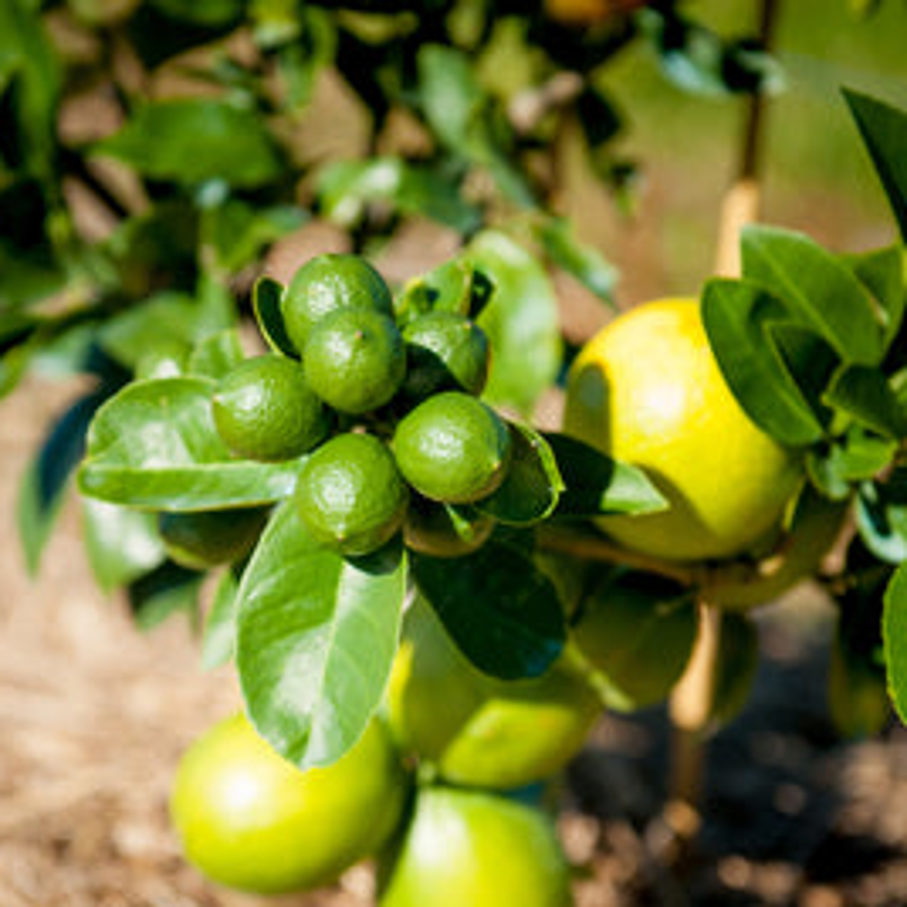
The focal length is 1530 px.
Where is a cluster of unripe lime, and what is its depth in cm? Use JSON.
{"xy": [370, 414], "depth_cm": 39.2}
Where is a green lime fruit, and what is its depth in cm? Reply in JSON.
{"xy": [282, 810], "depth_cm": 46.6}
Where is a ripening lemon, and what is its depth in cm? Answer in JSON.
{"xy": [678, 434], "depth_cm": 43.9}
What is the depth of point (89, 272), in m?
0.569
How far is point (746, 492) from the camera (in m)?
0.445
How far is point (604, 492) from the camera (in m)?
0.412
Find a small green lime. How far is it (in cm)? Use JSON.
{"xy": [353, 492], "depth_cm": 35.9}
